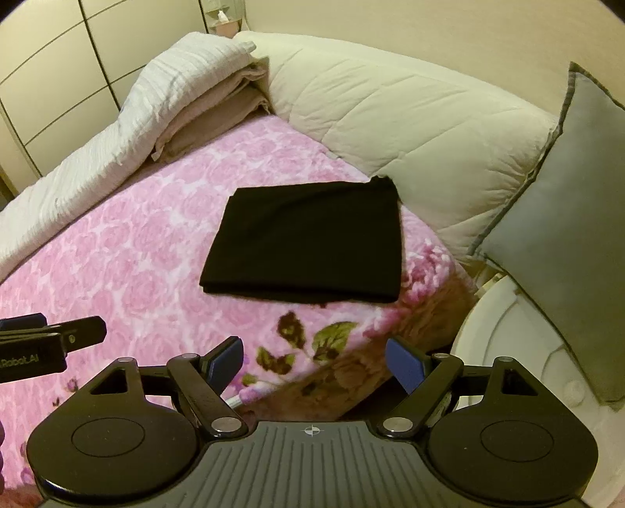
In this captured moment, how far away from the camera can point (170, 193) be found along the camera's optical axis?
746 mm

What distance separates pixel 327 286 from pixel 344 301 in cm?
3.9

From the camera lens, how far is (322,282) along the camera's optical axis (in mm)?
451

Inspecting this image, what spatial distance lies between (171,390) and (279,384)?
363 millimetres

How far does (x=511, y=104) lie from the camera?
32.2 centimetres

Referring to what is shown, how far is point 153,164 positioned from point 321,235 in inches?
28.16

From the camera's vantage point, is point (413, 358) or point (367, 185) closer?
point (413, 358)

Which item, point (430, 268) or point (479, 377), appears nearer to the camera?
point (479, 377)

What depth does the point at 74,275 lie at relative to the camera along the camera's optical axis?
2.088 ft

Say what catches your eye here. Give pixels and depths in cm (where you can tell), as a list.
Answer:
- grey cushion (566, 215)
- cream duvet (410, 117): 46.1 cm

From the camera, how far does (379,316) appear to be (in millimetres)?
438

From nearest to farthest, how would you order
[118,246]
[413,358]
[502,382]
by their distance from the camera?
[502,382], [413,358], [118,246]

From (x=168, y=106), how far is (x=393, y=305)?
2.746 ft

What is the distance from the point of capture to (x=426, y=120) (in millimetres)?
436

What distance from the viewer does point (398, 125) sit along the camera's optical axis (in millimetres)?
488

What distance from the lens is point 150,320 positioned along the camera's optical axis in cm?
51.5

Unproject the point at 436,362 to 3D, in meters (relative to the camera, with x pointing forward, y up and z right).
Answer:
(0.087, -0.032, 0.046)

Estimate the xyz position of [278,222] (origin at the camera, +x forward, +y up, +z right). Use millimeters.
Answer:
(539, 89, -44)
